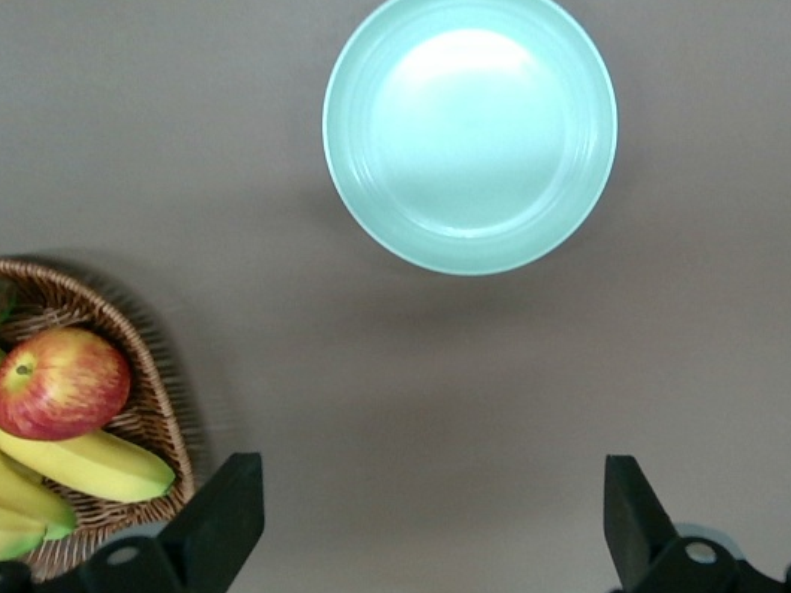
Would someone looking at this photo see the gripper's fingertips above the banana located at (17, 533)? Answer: Yes.
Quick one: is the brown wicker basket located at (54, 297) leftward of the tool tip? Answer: Yes.
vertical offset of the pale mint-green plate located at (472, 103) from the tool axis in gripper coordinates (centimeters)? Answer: 14.1 up
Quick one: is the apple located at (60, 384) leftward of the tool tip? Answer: Yes.
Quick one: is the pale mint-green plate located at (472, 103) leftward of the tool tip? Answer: No.
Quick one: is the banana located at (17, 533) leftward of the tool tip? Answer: Yes.
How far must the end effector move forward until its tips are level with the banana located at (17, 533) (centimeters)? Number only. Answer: 20.4
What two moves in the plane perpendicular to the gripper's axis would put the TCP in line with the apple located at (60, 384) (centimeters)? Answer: 25.2 left; 4.2 down
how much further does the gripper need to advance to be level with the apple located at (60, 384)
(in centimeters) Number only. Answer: 19.8
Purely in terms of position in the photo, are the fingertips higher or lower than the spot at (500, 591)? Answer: Higher.
